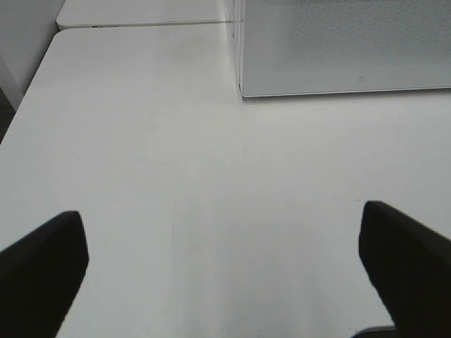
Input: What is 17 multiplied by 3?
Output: 51
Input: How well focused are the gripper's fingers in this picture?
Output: The dark fingers look soft and lack visible detail.
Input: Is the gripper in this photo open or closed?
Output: The gripper is open, with its two dark fingers far apart.
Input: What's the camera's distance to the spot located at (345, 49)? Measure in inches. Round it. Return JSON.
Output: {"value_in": 17}
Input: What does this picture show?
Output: It shows a pale, empty surface seen from above between two dark gripper fingers, with a grey panel-like object along the top right.
